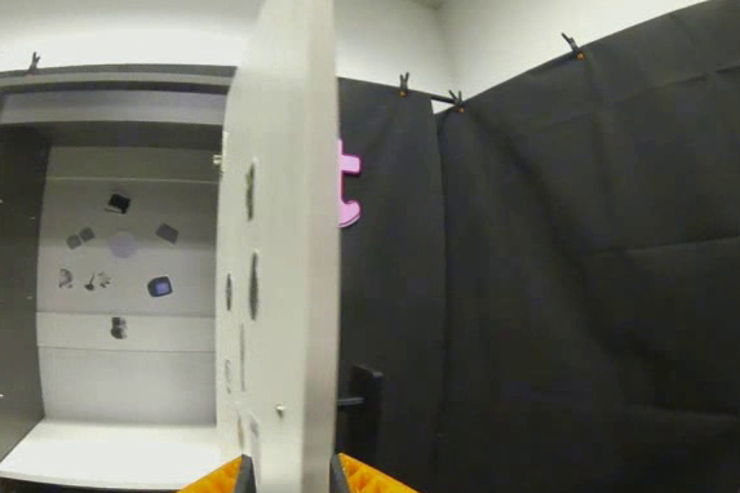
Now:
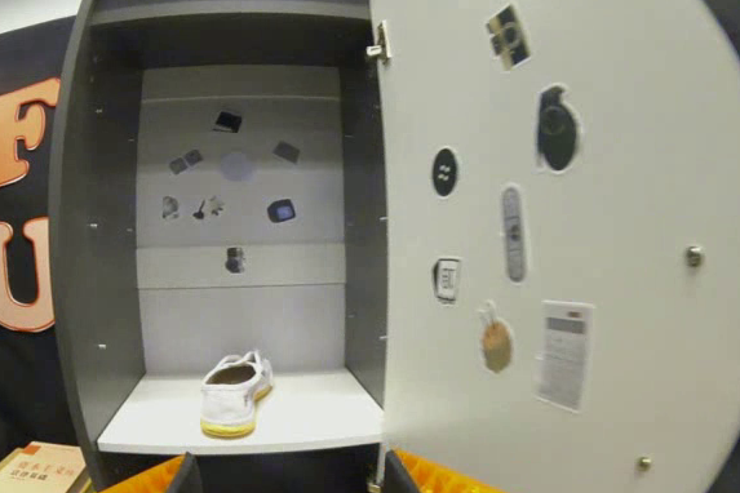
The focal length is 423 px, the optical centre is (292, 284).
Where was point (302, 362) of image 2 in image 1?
[174, 416]
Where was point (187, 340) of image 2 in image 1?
[78, 392]
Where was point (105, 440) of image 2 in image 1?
[3, 470]
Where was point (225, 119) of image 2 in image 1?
[116, 200]
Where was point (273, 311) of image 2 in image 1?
[150, 373]
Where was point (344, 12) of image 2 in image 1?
[208, 119]
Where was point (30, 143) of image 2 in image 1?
out of view
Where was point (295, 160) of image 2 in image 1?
[174, 241]
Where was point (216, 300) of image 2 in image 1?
[102, 360]
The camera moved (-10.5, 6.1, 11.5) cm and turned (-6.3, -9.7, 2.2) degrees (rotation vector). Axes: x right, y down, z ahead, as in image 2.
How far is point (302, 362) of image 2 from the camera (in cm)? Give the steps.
Same point in image 1: (174, 416)
Lens distortion: too large to triangulate
Depth by eye ≈ 71.1 cm
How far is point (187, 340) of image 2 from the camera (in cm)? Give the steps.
Same point in image 1: (78, 392)
Lens distortion: too large to triangulate
Depth by eye ≈ 68.7 cm
